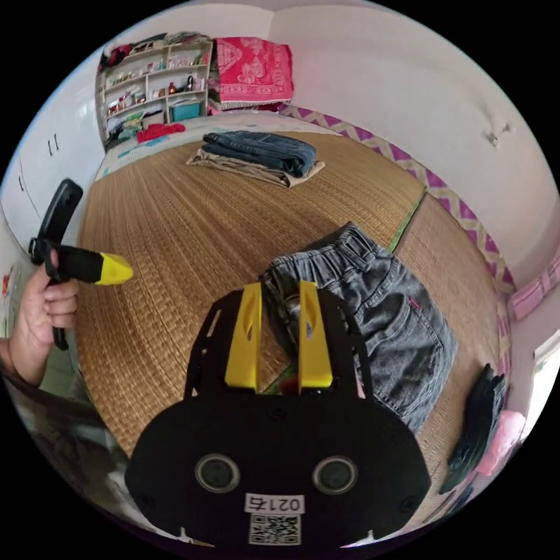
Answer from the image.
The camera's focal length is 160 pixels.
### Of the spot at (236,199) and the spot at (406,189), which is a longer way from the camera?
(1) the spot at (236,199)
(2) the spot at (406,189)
2

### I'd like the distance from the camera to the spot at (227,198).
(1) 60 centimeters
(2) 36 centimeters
2

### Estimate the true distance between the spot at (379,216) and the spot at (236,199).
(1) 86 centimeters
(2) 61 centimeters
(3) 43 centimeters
3

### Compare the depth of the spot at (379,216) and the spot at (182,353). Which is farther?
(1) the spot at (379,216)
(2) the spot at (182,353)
1

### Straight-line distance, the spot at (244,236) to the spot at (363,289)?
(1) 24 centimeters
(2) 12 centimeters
1

